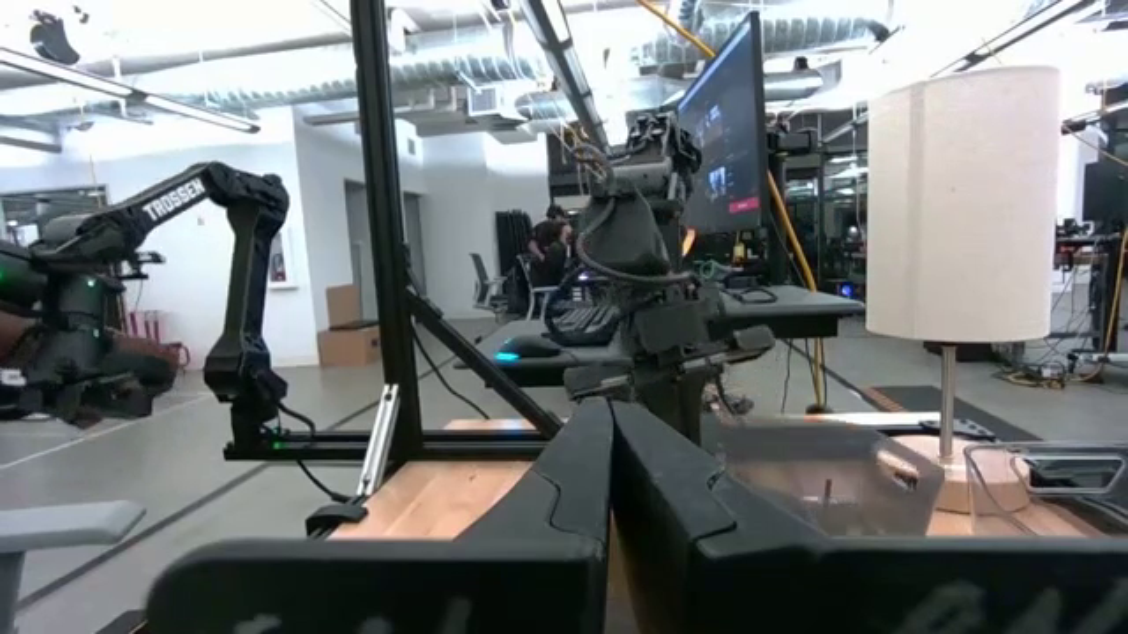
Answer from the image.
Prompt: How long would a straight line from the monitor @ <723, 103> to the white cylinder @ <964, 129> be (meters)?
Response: They're about 0.717 m apart.

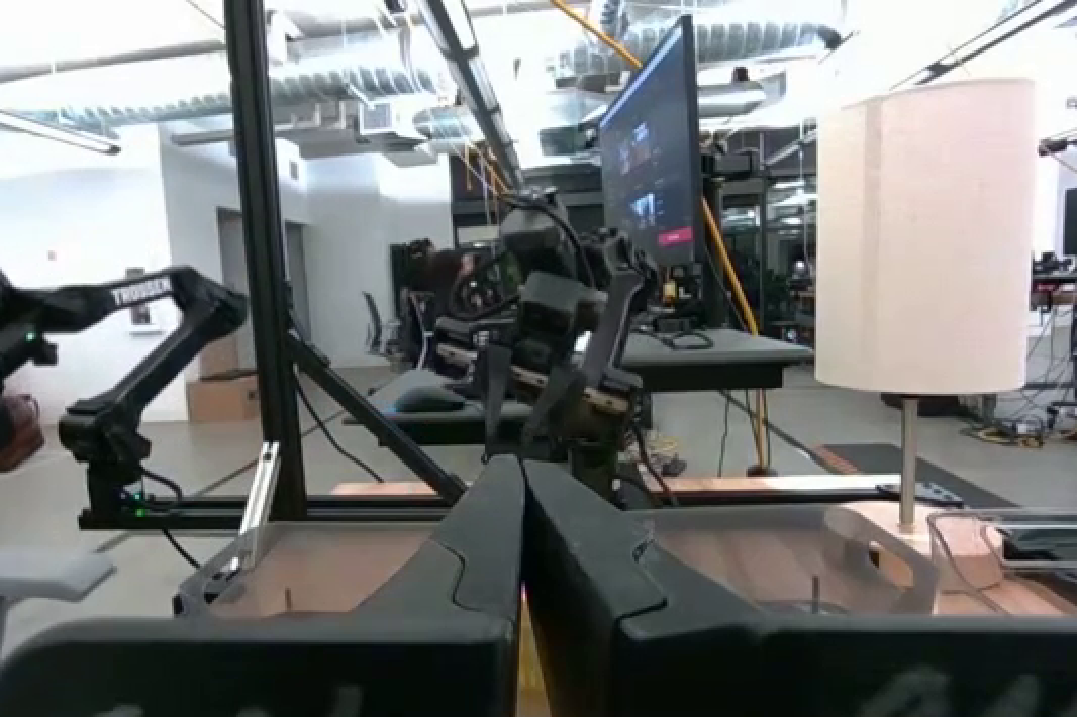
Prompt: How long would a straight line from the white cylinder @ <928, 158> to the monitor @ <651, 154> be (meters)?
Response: They're about 0.723 m apart.

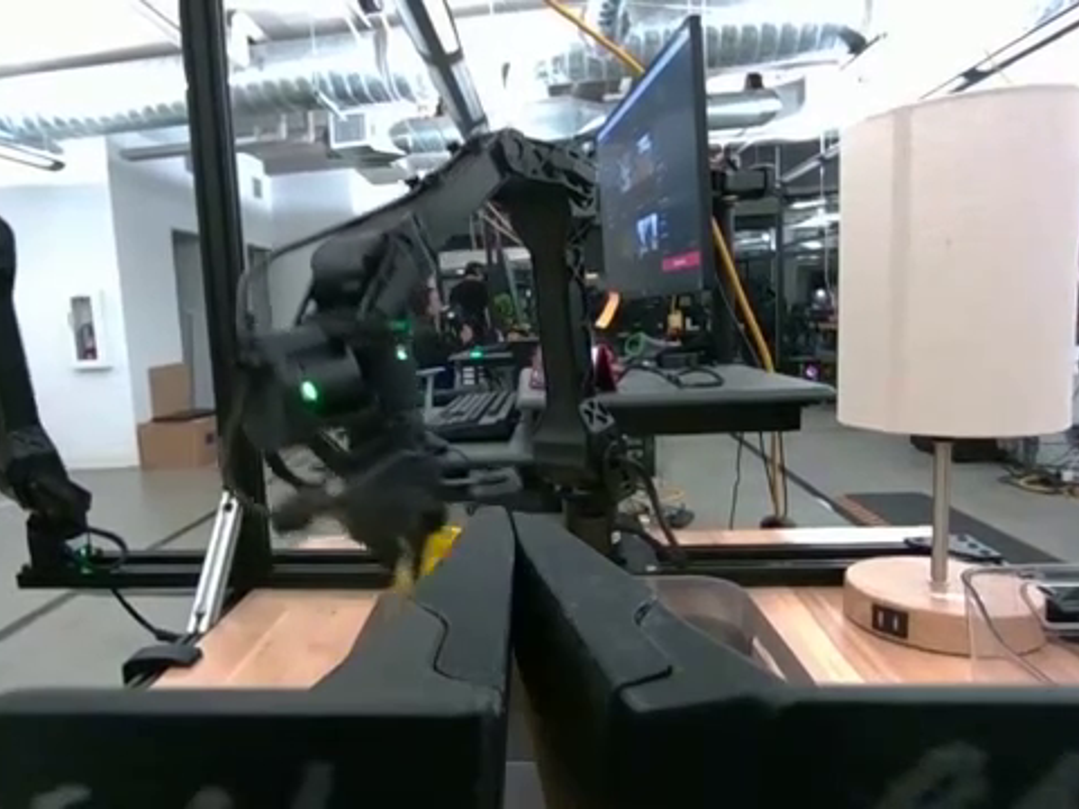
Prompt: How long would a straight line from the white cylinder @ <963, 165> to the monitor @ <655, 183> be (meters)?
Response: They're about 0.718 m apart.

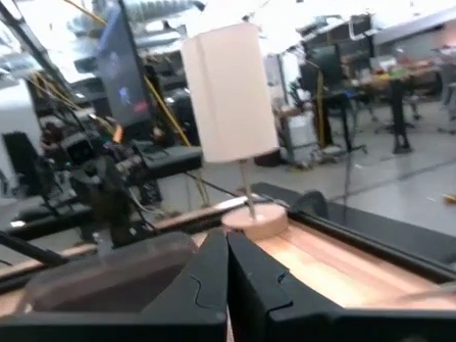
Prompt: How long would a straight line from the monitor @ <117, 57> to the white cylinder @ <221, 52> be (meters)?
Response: They're about 0.720 m apart.

